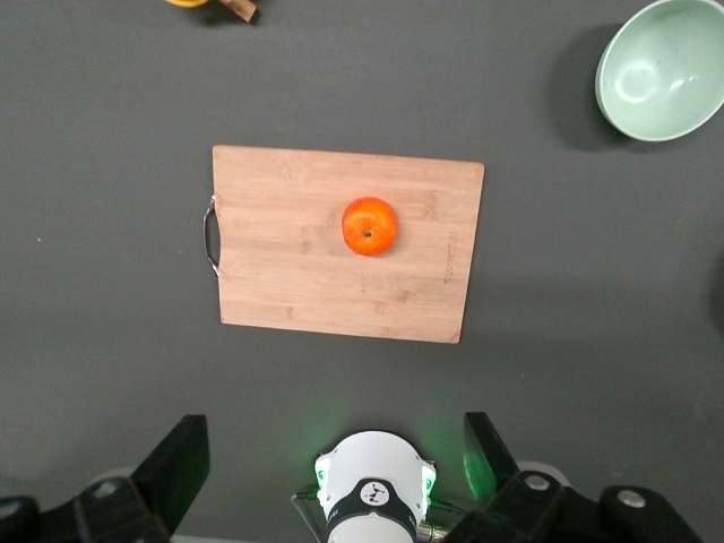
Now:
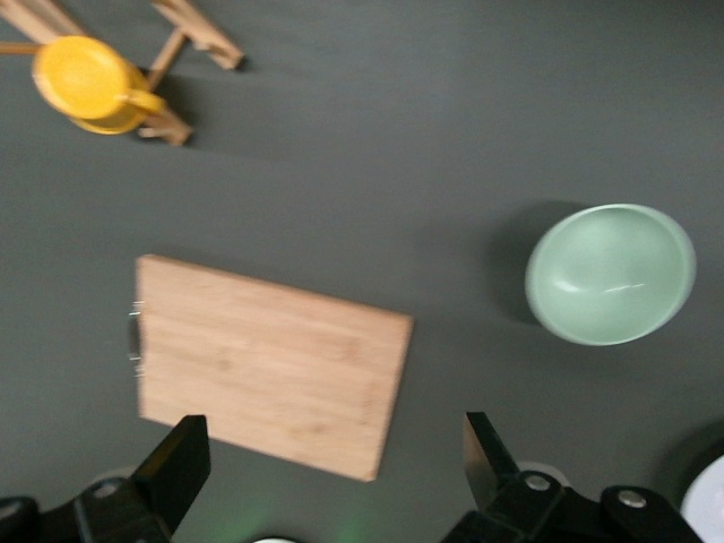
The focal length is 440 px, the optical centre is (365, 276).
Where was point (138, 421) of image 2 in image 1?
[218, 328]
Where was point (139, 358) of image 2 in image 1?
[218, 256]
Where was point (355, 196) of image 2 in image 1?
[422, 49]
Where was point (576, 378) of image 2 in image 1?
[638, 197]
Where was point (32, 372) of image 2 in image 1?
[99, 301]
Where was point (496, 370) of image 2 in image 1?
[565, 203]
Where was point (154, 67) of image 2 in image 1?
out of view
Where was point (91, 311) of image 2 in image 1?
[160, 220]
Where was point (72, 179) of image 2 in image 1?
[136, 79]
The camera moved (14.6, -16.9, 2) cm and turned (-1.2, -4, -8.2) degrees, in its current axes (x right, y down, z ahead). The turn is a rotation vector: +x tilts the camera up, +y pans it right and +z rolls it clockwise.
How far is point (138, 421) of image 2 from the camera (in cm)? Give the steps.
Match in image 1: (218, 328)
Lens distortion: small
Without the rotation = (218, 328) rotated by (1.2, 4, 8.2) degrees = (246, 299)
Disparity in y = 299 - 421 = -122 px
Pixels from centre = 299 - 276 = 23 px
Depth = (focal length · move down - pixels from centre · move ahead) / disparity = (440 · (-16.9) - 23 · 2) / (-122) = (-7436 - 46) / (-122) = -7482 / (-122) = 61.3 cm
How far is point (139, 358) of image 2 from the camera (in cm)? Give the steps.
Match in image 1: (218, 256)
Lens distortion: small
Without the rotation = (218, 256) rotated by (1.2, 4, 8.2) degrees = (256, 229)
Disparity in y = 229 - 358 = -129 px
Pixels from centre = 229 - 276 = -47 px
Depth = (focal length · move down - pixels from centre · move ahead) / disparity = (440 · (-16.9) - (-47) · 2) / (-129) = (-7436 - (-94)) / (-129) = -7342 / (-129) = 56.9 cm
